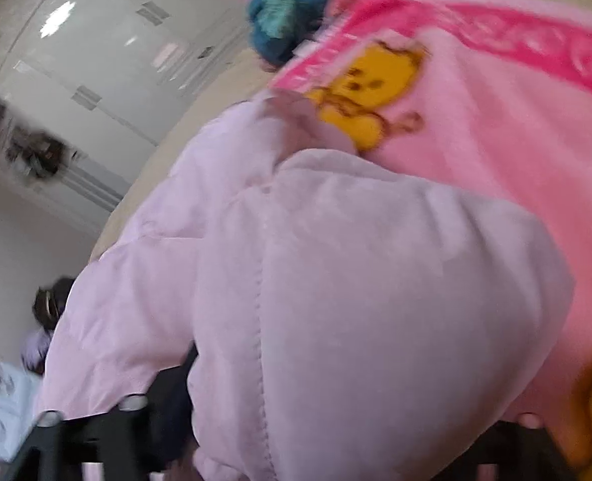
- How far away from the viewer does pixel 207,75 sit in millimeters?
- 2050 millimeters from the camera.
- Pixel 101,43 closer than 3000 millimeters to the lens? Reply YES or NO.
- YES
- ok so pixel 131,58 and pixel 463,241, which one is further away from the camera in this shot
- Probably pixel 131,58.
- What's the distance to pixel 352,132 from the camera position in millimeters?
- 230 millimeters.
